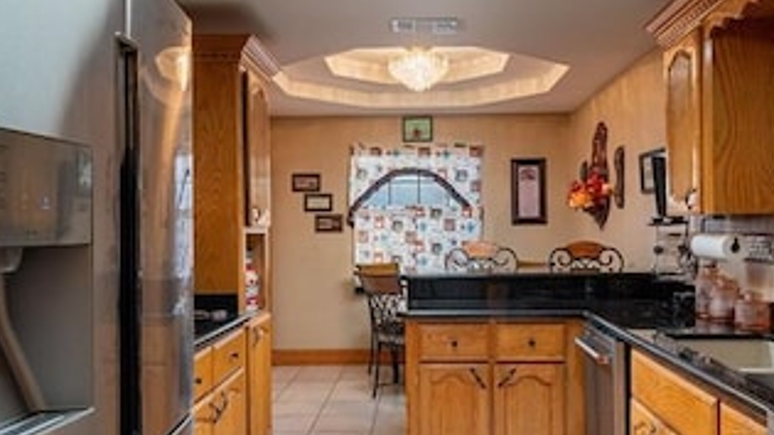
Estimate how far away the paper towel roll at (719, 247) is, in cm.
331.5
